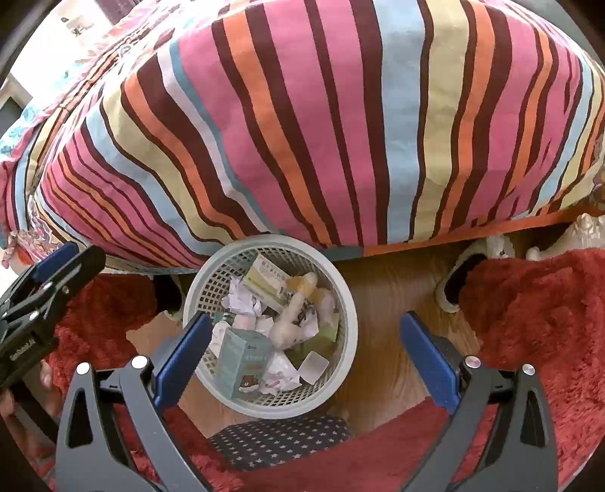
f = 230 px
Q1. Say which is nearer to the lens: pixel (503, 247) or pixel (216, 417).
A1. Pixel (503, 247)

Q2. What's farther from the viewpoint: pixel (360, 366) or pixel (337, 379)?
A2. Pixel (360, 366)

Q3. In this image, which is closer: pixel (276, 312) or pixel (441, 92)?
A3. Pixel (441, 92)

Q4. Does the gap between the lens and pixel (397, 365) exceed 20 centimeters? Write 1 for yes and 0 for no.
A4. 1

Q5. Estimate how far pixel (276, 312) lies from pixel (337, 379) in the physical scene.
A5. ~14.6 centimeters

